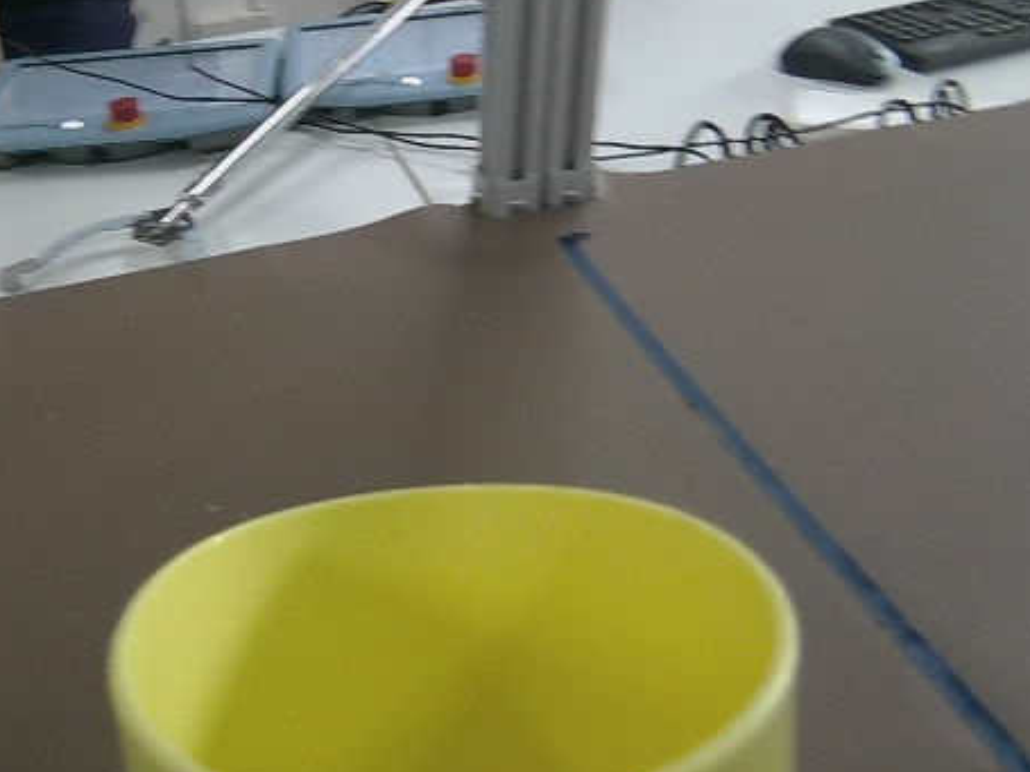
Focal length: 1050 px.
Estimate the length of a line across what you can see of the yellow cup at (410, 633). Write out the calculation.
Real size ≈ 7.7 cm
Endpoints: (116, 633), (797, 633)
Size in the image = 797 − 116 = 681 px
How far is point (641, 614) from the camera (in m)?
0.136
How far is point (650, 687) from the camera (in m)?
0.134
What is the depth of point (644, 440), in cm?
45.0
